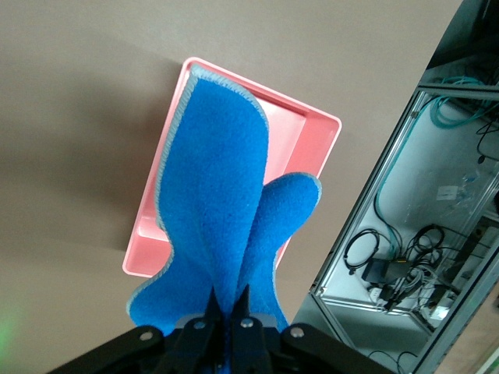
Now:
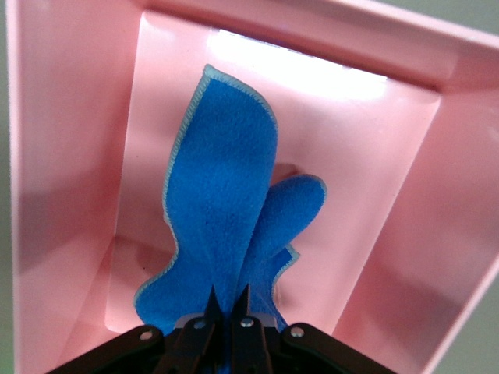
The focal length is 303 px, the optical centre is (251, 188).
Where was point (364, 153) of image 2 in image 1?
[277, 139]
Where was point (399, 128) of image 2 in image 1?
[291, 129]
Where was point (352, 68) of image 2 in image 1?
[274, 102]
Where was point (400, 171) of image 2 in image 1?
[291, 147]
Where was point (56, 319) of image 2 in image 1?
[139, 213]
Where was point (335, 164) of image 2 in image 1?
hidden
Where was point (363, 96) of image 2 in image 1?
[278, 114]
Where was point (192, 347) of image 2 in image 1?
on the gripper
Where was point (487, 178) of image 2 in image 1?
[319, 147]
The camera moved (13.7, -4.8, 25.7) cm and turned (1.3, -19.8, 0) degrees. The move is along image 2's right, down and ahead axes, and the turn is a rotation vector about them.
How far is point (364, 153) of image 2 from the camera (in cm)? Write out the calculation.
Same point in image 1: (277, 139)
Lens distortion: small
With the camera's turn undone = (277, 139) rotated by (-1.3, 19.8, 0) degrees = (390, 142)
Parallax in x = 390 - 364 = 26 px
Pixels from centre = 390 - 251 = 139 px
Depth = (focal length × move right - pixels from centre × move ahead) / parallax = (303 × 13.7 - 139 × 25.7) / 26 = (4151.1 - 3572.3) / 26 = 578.8 / 26 = 22.3 cm
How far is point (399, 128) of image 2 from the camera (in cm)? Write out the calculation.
Same point in image 1: (291, 129)
Lens distortion: small
With the camera's turn undone = (291, 129) rotated by (-1.3, 19.8, 0) degrees = (407, 130)
Parallax in x = 407 - 399 = 8 px, too small to triangulate
Depth ≈ 22.3 cm
